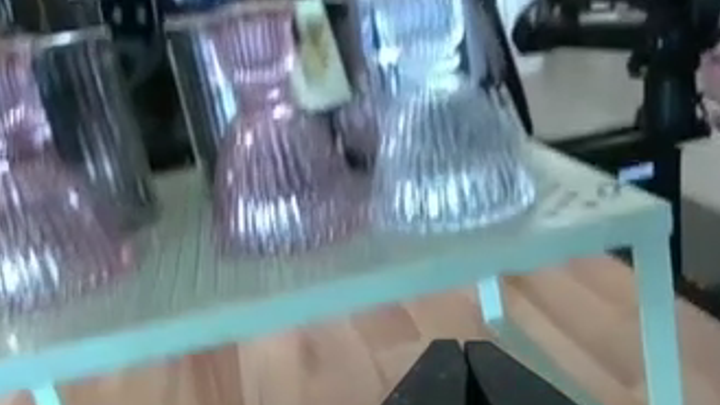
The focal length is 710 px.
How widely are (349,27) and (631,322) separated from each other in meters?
0.28

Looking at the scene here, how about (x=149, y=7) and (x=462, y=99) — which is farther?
(x=149, y=7)

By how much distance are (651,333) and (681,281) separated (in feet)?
0.90

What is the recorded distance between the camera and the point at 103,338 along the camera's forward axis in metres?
0.24

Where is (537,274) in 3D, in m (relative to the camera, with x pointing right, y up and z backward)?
(0.144, -0.059, -0.565)

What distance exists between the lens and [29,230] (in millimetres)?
279

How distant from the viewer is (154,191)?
38.2 centimetres

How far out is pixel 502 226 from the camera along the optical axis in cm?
27.3

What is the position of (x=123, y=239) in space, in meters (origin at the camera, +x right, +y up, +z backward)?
(-0.103, -0.017, -0.316)

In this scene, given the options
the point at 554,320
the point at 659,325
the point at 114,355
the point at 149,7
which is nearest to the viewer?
the point at 114,355

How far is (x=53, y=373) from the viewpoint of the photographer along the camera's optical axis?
242mm

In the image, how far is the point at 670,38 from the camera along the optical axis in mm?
787

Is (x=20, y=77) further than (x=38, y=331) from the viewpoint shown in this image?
Yes

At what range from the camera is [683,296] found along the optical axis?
495 millimetres

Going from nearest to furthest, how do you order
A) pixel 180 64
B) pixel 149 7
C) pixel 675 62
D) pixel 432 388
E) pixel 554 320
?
1. pixel 432 388
2. pixel 180 64
3. pixel 554 320
4. pixel 149 7
5. pixel 675 62

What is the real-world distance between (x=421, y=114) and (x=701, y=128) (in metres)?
0.67

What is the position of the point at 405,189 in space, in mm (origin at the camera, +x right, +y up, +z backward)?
(19, 5, -284)

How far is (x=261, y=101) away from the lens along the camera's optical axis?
289mm

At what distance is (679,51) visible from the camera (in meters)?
0.79

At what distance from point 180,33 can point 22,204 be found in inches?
4.85

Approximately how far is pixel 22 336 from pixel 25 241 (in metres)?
0.04

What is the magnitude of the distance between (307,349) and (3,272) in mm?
272
